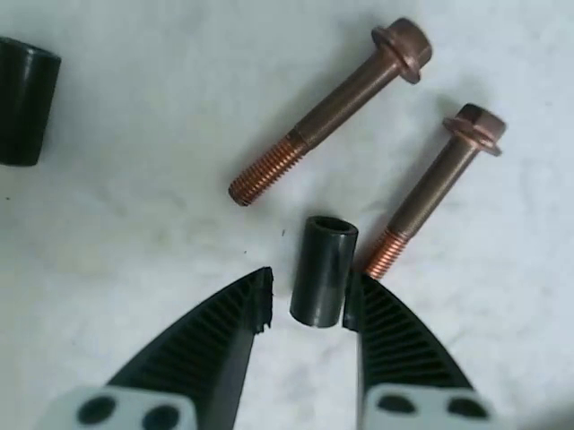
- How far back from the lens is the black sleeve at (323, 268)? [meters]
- Around 0.131 meters.
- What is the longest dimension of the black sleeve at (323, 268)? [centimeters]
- It measures roughly 3.8 centimeters.
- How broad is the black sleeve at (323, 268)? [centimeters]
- That'd be about 1.7 centimeters.
